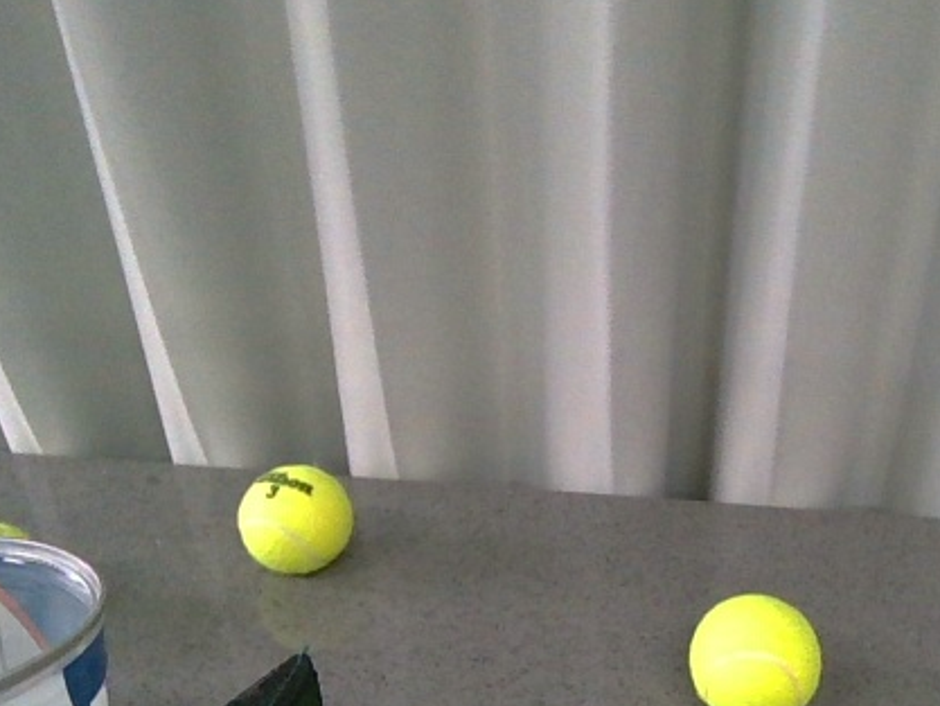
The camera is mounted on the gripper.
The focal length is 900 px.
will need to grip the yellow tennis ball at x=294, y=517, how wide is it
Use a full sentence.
The estimated width of the yellow tennis ball at x=294, y=517 is 0.069 m.
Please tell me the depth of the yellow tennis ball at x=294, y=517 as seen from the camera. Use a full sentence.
The photo places the yellow tennis ball at x=294, y=517 at a depth of 0.550 m.
